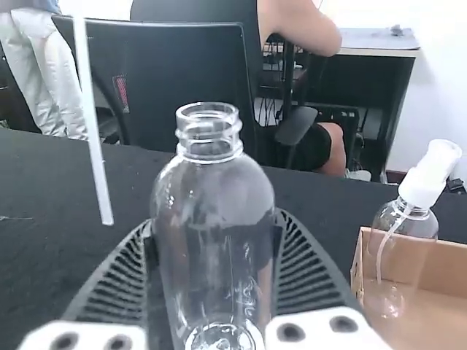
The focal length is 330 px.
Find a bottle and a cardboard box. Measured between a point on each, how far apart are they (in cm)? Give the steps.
Bottle: at (213, 197), depth ≈ 12.8 cm
Cardboard box: at (433, 320), depth ≈ 25.9 cm
Gap across the image ≈ 19.8 cm
Depth gap = 25.9 − 12.8 = 13.1 cm
Straight-line distance = √(gap across the image² + depth gap²) = √(19.8² + 13.1²) = 23.7 cm
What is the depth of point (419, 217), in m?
0.234
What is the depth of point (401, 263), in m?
0.256
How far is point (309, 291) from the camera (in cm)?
10.8
